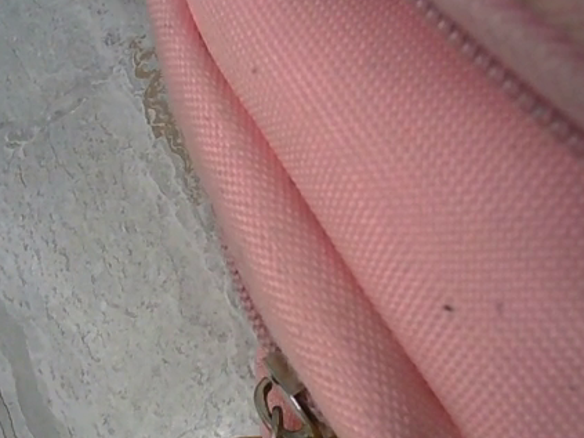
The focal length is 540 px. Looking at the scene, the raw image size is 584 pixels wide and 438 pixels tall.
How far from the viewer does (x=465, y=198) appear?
58 mm

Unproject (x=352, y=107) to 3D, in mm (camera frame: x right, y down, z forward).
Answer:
(7, -12, 62)

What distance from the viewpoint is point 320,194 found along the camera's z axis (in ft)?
0.21

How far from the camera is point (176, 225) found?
0.583 ft

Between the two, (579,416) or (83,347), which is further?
(83,347)

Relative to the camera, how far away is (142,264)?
0.18 m

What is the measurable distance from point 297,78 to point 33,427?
171 mm

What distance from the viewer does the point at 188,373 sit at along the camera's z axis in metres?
0.16

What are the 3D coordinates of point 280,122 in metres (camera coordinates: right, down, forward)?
(-0.001, -0.012, 0.067)

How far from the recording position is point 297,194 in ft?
0.22

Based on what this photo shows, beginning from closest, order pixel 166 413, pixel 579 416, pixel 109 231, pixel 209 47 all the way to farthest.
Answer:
1. pixel 579 416
2. pixel 209 47
3. pixel 166 413
4. pixel 109 231

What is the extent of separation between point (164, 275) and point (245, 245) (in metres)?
0.11

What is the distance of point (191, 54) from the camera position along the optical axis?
7.6cm

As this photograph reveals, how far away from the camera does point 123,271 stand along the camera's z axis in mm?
181

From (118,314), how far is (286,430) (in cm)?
11.2

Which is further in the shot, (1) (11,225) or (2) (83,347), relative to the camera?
(1) (11,225)

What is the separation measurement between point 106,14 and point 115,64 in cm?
2.4

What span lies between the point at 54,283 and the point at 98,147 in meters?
0.05

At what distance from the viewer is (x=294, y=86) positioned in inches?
2.59

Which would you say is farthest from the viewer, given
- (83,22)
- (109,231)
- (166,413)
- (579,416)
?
(83,22)

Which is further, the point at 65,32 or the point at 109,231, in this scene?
the point at 65,32

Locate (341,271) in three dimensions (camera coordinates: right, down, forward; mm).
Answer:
(6, 6, 64)

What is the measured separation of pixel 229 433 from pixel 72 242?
0.300 feet
